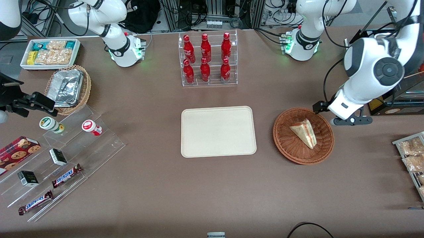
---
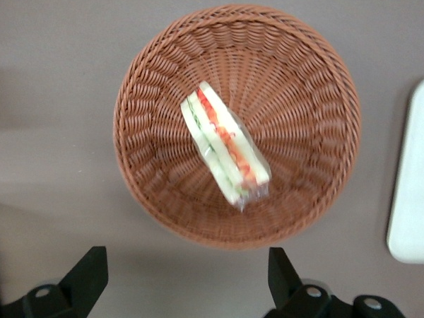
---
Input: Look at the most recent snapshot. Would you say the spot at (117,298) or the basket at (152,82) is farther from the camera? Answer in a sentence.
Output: The spot at (117,298) lies farther out.
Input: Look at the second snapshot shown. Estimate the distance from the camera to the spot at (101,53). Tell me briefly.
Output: 35.9 cm from the camera.
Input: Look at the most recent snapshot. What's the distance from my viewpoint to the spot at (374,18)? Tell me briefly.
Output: 33.5 cm or so.
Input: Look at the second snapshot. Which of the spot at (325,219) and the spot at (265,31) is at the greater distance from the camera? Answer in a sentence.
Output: The spot at (325,219) is more distant.
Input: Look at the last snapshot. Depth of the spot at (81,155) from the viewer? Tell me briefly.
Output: Maybe 39.5 cm.
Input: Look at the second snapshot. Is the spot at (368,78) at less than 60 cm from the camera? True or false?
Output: true
